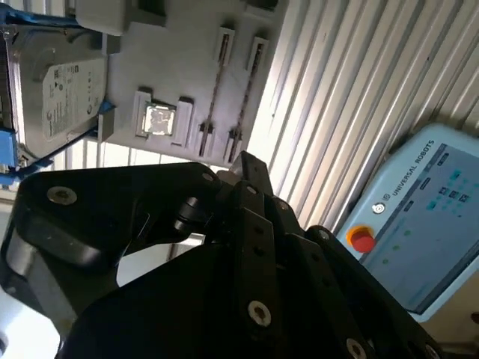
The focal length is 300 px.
### Do you know how wide the square silver processor chip at pixel (159, 123) is?
[1] 3 cm
[2] 6 cm
1

